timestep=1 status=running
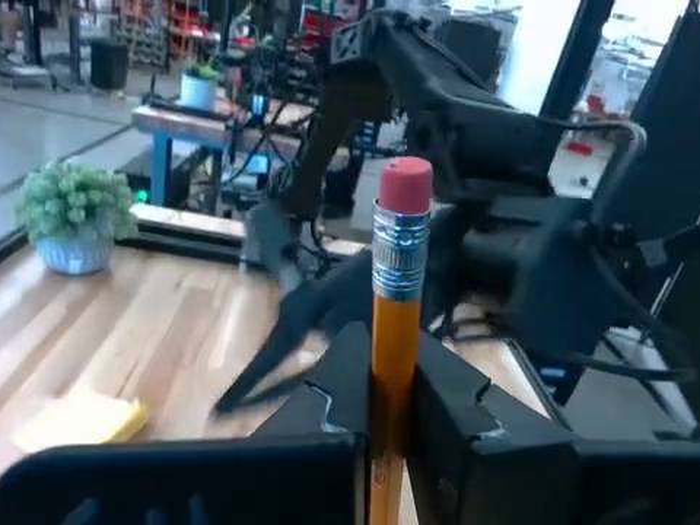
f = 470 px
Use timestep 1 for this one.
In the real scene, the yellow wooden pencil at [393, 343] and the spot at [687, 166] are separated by 2.98 m, point to point.
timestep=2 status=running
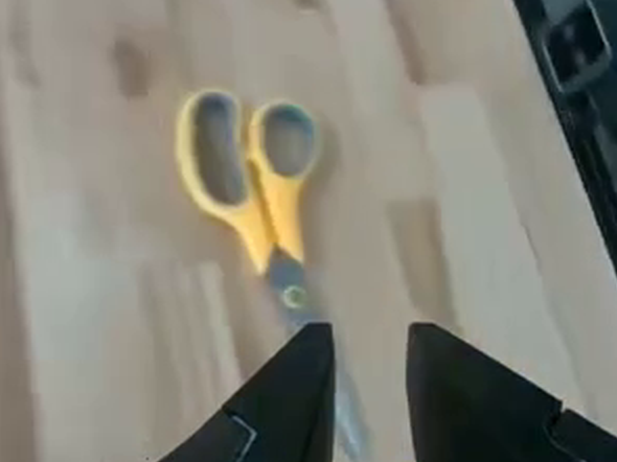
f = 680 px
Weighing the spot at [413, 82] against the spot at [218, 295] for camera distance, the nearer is the spot at [218, 295].
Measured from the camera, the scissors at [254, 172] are 0.35 m away.
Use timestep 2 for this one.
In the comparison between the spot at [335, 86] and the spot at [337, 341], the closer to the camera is the spot at [337, 341].
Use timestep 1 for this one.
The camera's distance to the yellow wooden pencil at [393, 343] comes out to 0.08 m.
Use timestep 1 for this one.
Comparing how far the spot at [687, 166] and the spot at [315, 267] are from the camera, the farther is the spot at [687, 166].
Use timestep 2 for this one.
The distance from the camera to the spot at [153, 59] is 0.36 m.
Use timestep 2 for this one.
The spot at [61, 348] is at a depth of 0.30 m.
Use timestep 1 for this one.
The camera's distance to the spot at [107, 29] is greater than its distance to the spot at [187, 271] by 4.29 m.
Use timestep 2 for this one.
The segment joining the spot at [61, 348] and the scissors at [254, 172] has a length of 0.13 m.
